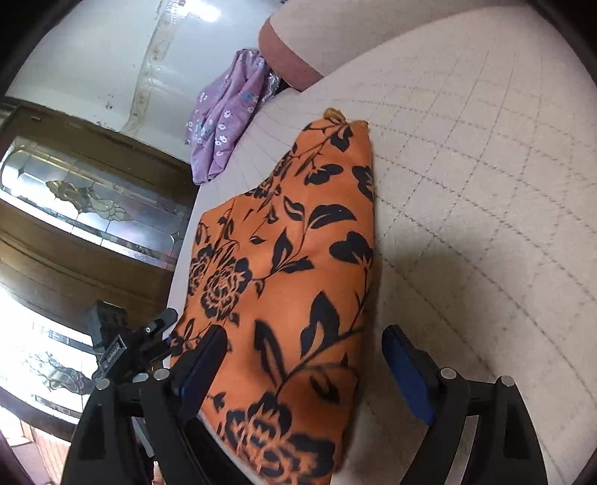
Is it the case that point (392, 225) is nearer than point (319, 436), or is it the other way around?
point (319, 436)

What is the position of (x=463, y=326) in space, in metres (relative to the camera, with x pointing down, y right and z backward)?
(0.031, 0.075, -0.085)

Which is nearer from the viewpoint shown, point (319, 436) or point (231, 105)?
point (319, 436)

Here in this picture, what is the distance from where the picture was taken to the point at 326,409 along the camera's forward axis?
0.097 meters

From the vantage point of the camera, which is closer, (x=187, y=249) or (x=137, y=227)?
(x=187, y=249)

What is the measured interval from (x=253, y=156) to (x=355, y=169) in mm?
331

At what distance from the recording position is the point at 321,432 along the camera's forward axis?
92mm

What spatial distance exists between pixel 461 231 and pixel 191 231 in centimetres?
69.2

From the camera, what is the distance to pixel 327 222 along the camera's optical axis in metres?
0.135

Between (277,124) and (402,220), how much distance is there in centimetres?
37.4

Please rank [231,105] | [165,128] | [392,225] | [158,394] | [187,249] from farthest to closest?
[165,128]
[187,249]
[231,105]
[392,225]
[158,394]

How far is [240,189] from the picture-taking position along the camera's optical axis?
393 mm

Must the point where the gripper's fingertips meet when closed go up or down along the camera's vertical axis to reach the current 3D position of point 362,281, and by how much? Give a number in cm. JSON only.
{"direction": "up", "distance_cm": 2.6}

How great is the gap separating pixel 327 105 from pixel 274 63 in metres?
0.280

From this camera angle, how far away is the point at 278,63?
382 millimetres

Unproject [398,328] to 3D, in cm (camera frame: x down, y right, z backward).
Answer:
(3.2, 4.5, -9.8)

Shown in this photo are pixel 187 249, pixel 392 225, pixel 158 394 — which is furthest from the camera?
pixel 187 249

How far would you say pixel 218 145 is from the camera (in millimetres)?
542

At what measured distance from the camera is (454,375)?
61 mm

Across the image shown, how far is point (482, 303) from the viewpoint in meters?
0.081

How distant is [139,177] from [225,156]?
0.762 meters

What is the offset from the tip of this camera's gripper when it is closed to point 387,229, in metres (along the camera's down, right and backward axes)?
(-0.056, 0.054, -0.011)

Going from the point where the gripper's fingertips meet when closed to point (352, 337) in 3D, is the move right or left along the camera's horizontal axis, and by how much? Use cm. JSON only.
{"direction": "right", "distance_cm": 2.4}

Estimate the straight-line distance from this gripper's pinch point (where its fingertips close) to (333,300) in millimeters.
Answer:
28

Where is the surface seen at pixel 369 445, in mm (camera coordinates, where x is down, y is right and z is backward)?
(103, 38, -94)

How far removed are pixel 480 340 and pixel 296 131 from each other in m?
0.343

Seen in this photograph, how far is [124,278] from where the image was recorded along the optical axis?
89.5 centimetres
